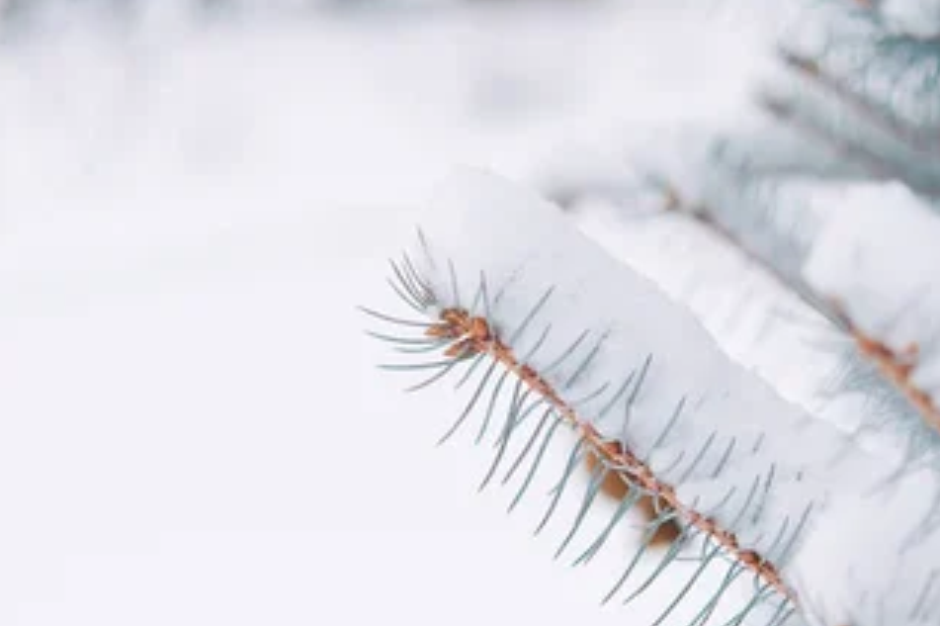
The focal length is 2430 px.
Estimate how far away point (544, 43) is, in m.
1.085
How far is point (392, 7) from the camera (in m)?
1.060
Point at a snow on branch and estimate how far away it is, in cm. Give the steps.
Position in the image: (618, 404)
Edges: (428, 226), (790, 606)
Apparent size = sqrt((790 - 428)**2 + (606 - 226)**2) = 525 px
Real size ~ 13.4 cm
Depth = focal length * real size / apparent size = 2430 * 13.4 / 525 = 62.0 cm
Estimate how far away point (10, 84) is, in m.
1.070
